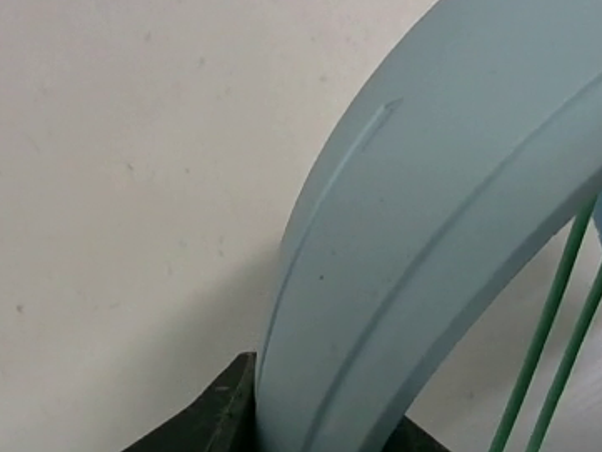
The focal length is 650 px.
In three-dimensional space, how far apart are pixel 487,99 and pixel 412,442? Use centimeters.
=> 4.7
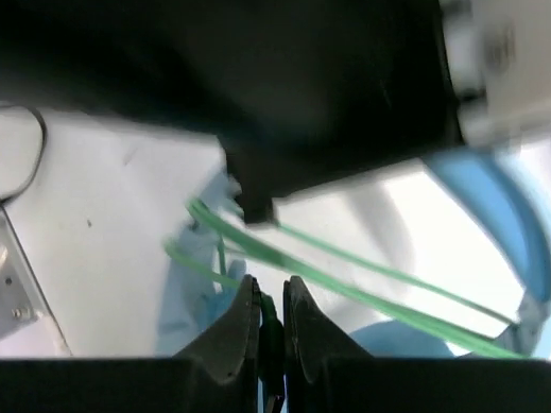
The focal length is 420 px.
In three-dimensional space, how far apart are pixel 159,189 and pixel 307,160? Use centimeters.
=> 26.7
